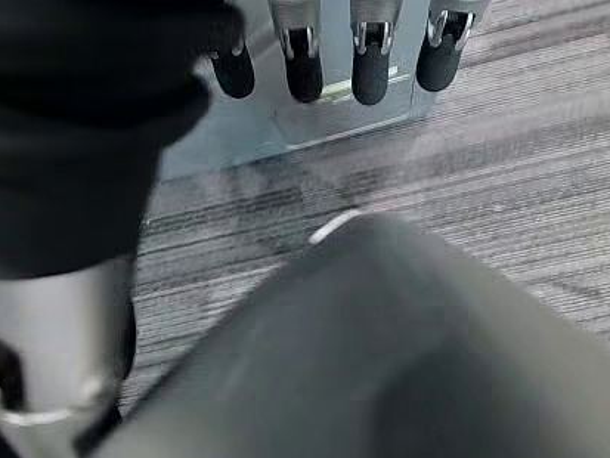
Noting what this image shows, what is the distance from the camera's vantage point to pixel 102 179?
0.232 ft

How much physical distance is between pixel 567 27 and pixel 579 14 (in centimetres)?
2.2

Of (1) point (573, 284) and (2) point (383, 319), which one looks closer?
(2) point (383, 319)

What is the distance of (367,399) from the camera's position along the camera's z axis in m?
0.110

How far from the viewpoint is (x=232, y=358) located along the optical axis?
114 millimetres

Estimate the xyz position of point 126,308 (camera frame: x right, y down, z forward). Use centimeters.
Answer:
(-4.4, 1.9, 11.7)

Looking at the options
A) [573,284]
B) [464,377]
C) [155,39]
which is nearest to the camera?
[155,39]

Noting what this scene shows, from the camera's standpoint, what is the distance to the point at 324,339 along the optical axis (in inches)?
5.04

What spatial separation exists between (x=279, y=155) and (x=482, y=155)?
0.219 meters

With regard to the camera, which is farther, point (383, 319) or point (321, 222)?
point (321, 222)

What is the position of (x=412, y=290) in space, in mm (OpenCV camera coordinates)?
(43, 24, 183)

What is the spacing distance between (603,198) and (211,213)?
410 mm

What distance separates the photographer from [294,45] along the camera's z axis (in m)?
0.145

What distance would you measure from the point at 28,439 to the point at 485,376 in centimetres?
12.8

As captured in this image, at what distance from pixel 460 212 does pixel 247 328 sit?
39.4cm

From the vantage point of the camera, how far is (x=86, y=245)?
81 mm

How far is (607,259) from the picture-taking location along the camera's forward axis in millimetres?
454

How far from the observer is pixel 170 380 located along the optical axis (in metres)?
0.113

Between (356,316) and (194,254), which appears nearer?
(356,316)

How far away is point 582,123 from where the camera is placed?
478 mm

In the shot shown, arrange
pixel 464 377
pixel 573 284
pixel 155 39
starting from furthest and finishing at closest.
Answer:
pixel 573 284, pixel 464 377, pixel 155 39

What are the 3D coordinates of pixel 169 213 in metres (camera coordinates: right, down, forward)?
(-0.148, -0.017, 0.513)

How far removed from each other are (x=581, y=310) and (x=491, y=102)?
0.763 ft
